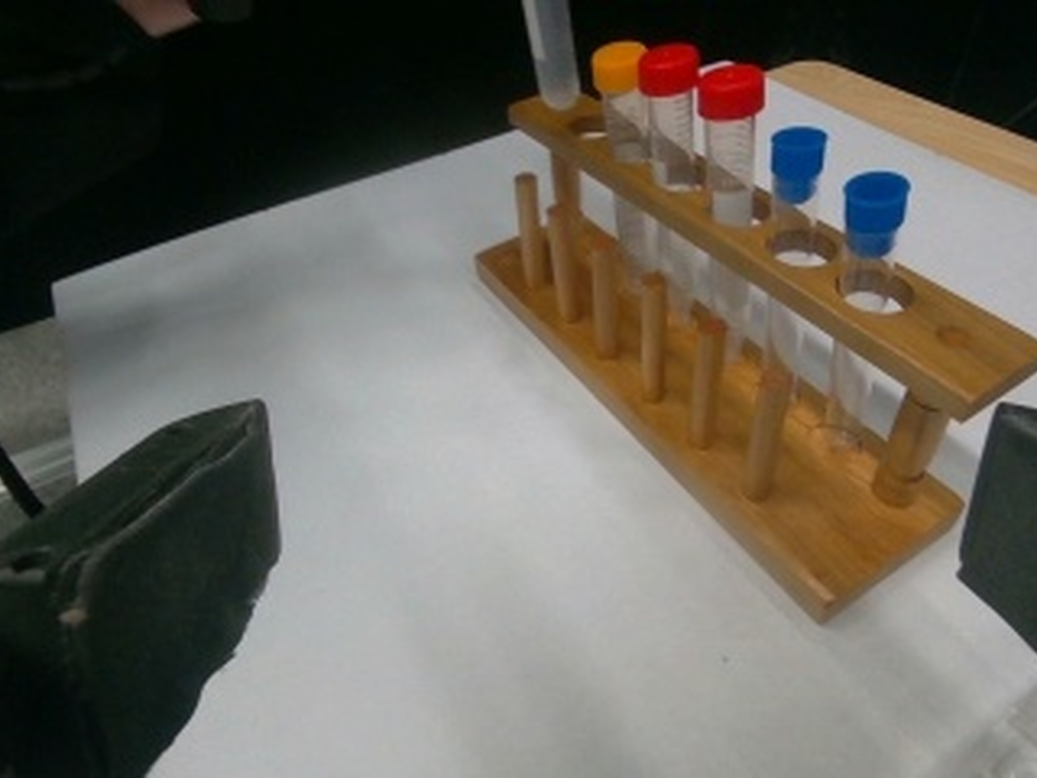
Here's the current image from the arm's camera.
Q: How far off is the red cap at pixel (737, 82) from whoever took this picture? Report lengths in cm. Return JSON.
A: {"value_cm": 21.8}
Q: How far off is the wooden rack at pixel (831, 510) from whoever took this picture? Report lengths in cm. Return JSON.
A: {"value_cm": 24.3}
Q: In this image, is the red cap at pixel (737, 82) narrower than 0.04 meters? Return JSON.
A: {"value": true}
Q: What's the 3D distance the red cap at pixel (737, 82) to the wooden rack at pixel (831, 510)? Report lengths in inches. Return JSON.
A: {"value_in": 5.7}
